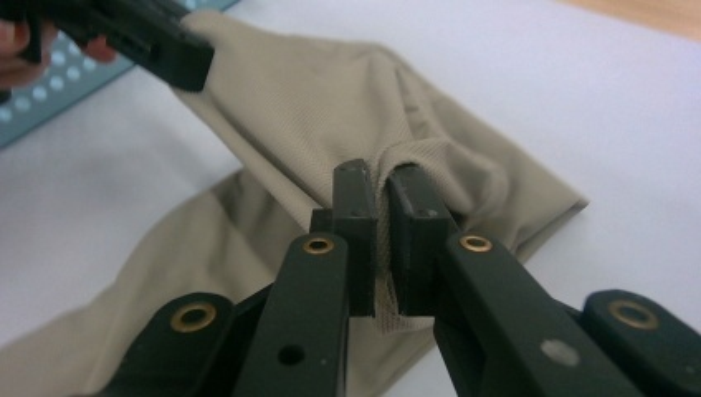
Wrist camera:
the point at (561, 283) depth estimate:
18 cm.
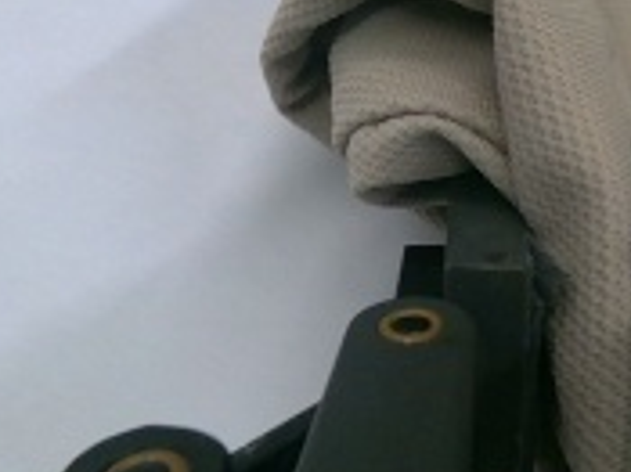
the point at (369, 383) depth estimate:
7 cm.
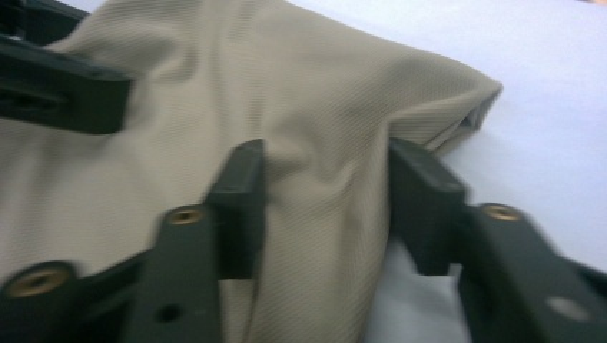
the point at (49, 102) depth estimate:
9 cm.
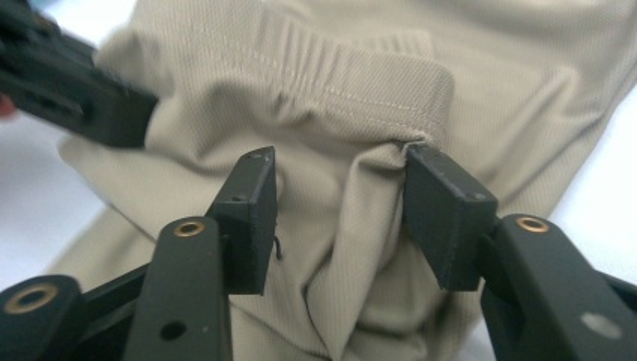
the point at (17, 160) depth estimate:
17 cm.
